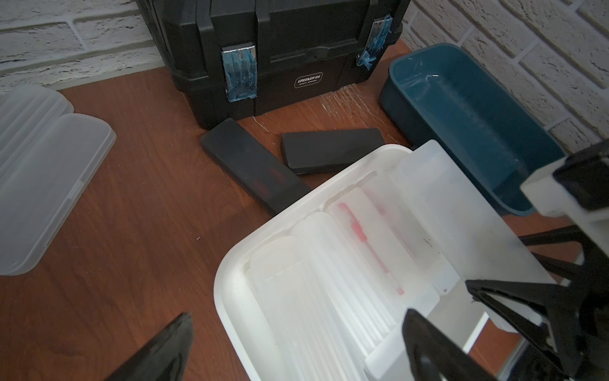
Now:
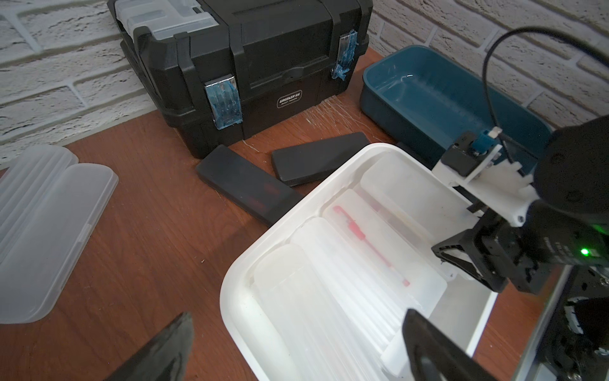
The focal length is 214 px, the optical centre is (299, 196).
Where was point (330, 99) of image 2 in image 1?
[349, 87]
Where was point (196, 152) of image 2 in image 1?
[202, 121]
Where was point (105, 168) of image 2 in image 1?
[102, 123]
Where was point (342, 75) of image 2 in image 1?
[367, 64]
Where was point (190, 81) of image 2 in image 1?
[206, 43]
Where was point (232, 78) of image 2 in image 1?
[252, 47]
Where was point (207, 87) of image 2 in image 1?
[225, 53]
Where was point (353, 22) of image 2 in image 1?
[390, 6]
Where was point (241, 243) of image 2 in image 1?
[240, 225]
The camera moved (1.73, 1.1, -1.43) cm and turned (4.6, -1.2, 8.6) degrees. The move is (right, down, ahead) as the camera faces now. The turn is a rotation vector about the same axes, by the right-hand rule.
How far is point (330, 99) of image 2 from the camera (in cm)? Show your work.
In image 1: (349, 87)
Lens distortion: small, but non-square pixels can throw off triangulation
Estimated depth ≈ 50.9 cm
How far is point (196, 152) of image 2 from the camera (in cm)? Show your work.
In image 1: (202, 121)
Lens distortion: small
Without the rotation = (202, 121) rotated by (-4.6, 1.2, -8.6) degrees = (201, 155)
Shift in x = 201 − 196 = 5 px, too small to triangulate
Estimated depth ≈ 38.2 cm
